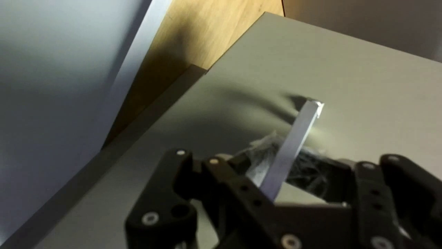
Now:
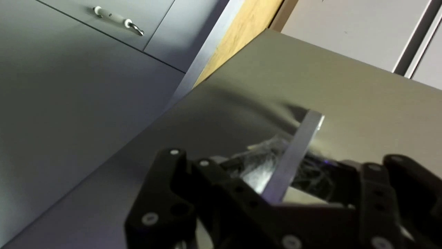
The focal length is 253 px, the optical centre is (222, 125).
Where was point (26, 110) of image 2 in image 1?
out of view
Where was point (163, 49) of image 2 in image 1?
out of view
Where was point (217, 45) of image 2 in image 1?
out of view
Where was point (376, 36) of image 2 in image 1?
out of view
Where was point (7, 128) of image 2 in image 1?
out of view
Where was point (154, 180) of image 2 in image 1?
on the gripper
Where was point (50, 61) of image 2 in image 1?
out of view
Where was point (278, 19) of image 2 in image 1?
out of view
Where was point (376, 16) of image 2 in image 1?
out of view
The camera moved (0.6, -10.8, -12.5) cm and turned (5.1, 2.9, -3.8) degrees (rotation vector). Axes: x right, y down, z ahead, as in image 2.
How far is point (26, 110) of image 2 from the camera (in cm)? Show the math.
Same point in image 1: out of view, so can't triangulate
Estimated depth ≈ 54.2 cm
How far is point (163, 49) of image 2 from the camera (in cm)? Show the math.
Same point in image 1: out of view, so can't triangulate
Estimated depth ≈ 50.7 cm
